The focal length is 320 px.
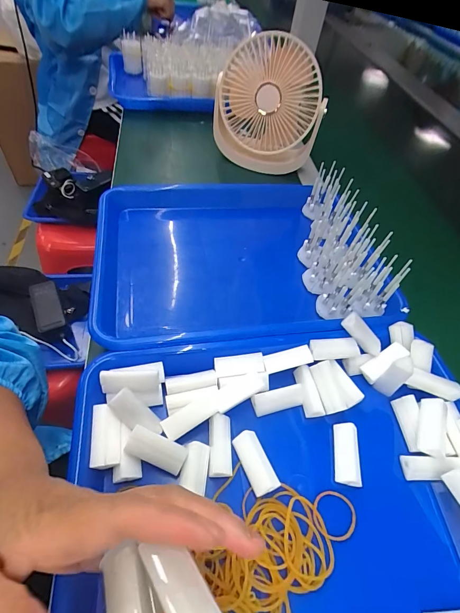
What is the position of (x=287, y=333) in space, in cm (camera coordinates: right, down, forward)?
(5.6, 2.6, 31.4)

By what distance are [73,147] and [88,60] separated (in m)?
0.246

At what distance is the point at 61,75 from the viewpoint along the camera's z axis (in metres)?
0.857

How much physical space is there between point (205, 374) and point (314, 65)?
43.2 centimetres

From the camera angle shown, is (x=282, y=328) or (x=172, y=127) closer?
(x=282, y=328)

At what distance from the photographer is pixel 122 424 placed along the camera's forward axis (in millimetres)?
253

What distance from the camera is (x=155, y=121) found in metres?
0.576

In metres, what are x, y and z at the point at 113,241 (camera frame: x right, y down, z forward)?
(-0.143, -0.080, 0.398)

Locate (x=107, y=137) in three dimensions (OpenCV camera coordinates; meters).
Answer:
(-0.391, -0.540, 1.028)

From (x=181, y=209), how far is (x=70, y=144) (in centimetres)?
80.0

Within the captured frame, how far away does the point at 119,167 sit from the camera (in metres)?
0.569

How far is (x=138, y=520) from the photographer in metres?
0.122

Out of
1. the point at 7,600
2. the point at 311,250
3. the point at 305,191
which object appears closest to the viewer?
the point at 7,600

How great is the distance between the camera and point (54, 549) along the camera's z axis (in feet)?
0.414

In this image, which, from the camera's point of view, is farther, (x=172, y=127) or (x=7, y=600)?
(x=172, y=127)

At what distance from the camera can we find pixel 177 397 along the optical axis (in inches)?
10.70

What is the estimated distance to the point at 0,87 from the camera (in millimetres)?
1119

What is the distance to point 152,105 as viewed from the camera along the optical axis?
612mm

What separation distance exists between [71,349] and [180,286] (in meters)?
0.396

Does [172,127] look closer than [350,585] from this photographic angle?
No

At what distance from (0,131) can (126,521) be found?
160.6 centimetres

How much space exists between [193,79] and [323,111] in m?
0.280

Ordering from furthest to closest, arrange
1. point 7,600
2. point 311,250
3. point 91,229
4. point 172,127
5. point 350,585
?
point 91,229 > point 172,127 > point 311,250 > point 350,585 > point 7,600
